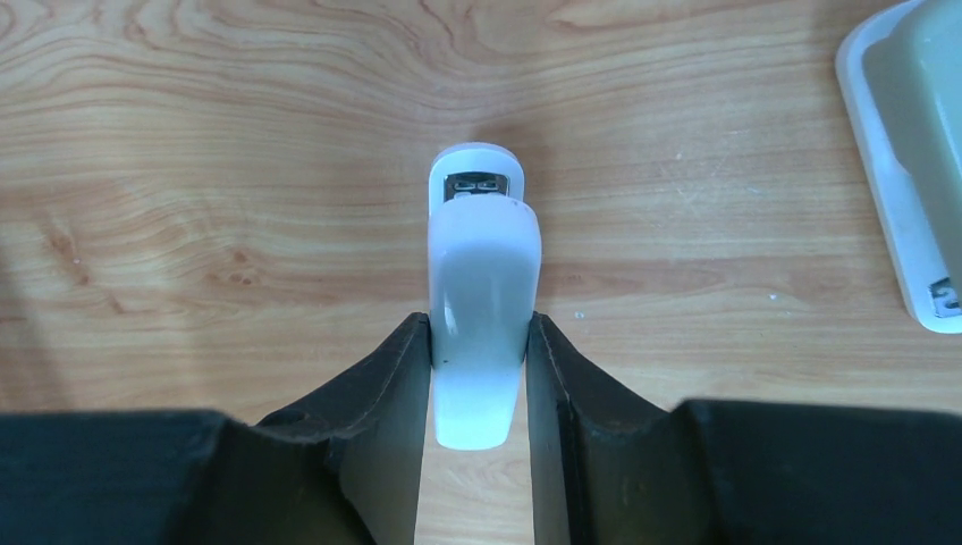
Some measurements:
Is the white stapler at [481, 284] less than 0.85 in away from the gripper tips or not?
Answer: No.
